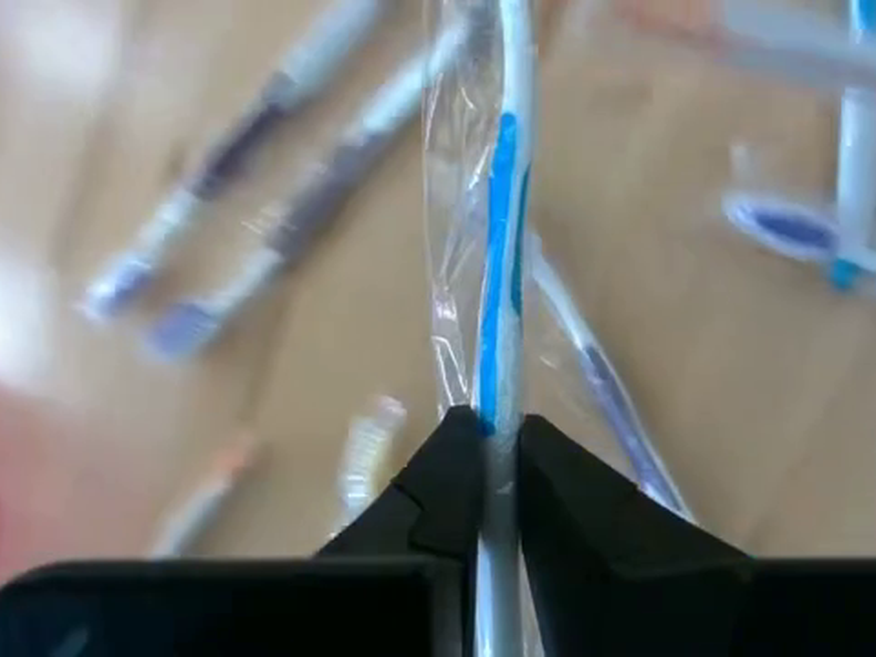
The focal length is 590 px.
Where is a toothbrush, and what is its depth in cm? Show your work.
Location: (194, 320)
Edge pixels: (164, 356), (465, 43)
Span in pixels = sqrt((465 - 164)^2 + (356 - 43)^2) = 434 px
Physical span: about 17.6 cm
Distance = focal length * physical span / span in pixels = 590 * 17.6 / 434 = 23.9 cm
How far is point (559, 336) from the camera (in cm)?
20.9
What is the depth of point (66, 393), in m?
0.268
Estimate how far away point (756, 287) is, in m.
0.193
